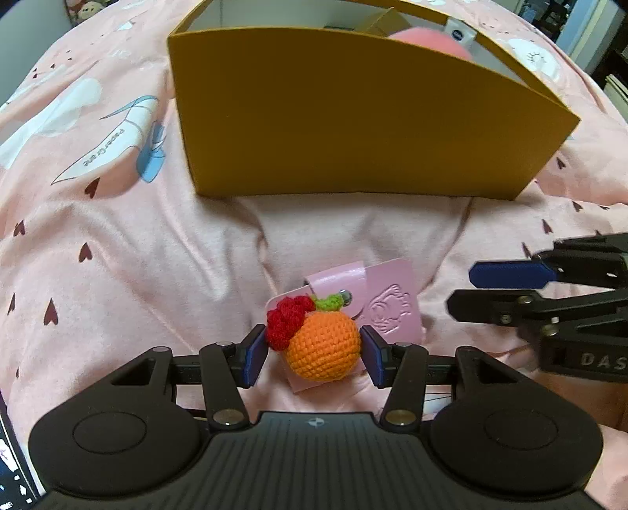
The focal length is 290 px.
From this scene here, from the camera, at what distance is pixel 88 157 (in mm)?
172

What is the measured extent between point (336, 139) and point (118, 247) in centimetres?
14.2

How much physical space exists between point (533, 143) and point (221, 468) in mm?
263

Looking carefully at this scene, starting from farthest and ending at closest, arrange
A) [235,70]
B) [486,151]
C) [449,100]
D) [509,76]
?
[509,76], [486,151], [449,100], [235,70]

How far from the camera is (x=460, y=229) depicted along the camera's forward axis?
0.222 meters

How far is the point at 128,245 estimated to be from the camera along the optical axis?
0.143 m

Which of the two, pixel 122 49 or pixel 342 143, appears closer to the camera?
pixel 342 143

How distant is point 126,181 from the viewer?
186mm

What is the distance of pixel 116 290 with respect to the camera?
0.132 m

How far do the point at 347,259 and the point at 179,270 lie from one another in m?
0.107

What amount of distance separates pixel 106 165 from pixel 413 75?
209 millimetres

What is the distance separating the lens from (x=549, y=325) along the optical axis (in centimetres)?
8.8

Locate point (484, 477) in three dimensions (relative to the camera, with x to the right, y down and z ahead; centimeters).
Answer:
(3.0, 3.9, 3.5)

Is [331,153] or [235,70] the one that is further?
[331,153]

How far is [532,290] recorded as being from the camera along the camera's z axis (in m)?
0.110

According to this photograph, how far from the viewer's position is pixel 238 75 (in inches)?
4.53

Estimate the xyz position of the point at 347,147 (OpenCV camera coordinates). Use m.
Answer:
(0.019, -0.069, 0.167)

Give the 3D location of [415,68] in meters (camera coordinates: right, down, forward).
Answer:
(0.051, -0.099, 0.120)

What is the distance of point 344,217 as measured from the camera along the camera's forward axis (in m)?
0.198

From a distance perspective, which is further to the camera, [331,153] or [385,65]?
[331,153]

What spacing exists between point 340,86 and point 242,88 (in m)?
0.049

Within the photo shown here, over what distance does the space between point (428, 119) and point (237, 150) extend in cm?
11.5

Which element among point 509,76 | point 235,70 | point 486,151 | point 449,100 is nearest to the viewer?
point 235,70
